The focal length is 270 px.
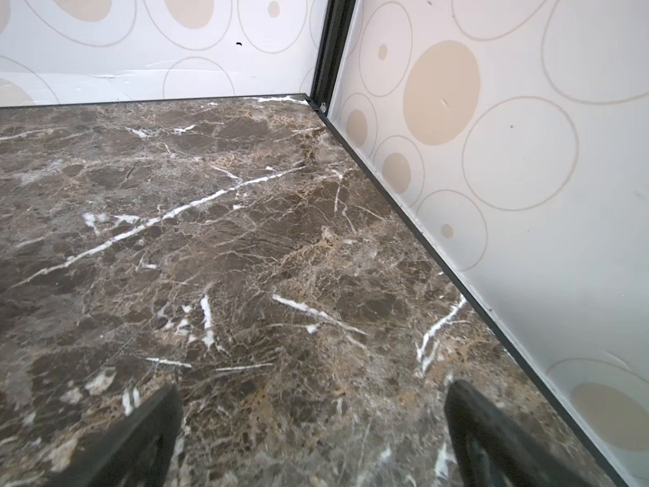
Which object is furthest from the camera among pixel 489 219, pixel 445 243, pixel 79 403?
pixel 445 243

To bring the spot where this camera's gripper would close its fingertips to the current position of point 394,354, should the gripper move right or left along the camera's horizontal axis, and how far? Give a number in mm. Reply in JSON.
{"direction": "right", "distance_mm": 62}

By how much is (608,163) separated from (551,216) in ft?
0.181

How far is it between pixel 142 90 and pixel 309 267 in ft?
1.130

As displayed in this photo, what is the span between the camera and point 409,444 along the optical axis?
0.638ft

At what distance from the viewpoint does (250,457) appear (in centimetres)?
16.8

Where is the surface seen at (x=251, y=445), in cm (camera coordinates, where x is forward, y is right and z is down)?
(17.2, -4.7, 11.9)

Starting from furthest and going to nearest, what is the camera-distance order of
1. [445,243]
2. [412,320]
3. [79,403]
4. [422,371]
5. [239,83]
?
[239,83] > [445,243] > [412,320] > [422,371] > [79,403]

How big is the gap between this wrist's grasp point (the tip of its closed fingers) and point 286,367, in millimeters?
117

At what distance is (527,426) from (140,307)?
31.2 cm

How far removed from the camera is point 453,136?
0.327 m

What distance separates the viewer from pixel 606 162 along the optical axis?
0.227 m

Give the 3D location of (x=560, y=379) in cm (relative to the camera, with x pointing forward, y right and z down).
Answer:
(28.5, 23.8, 12.9)

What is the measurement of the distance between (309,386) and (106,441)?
150 mm

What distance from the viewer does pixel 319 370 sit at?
8.18 inches

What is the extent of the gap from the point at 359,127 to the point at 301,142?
132mm

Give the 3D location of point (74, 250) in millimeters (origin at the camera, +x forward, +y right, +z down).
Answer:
(213, -202, 5)

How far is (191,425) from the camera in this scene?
0.557ft

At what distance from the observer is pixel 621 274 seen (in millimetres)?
234

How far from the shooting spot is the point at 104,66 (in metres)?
0.334

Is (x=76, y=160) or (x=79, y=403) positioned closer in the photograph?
(x=79, y=403)

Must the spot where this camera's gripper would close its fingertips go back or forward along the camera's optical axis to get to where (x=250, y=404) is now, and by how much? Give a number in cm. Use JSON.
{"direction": "forward", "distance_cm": 9.0}

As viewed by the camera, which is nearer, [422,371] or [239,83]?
[422,371]

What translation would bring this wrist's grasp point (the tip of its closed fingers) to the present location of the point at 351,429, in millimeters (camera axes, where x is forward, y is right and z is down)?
(96, 23, 71)

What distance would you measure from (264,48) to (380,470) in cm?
49.2

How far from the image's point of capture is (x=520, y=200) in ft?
0.928

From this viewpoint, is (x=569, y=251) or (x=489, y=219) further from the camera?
(x=489, y=219)
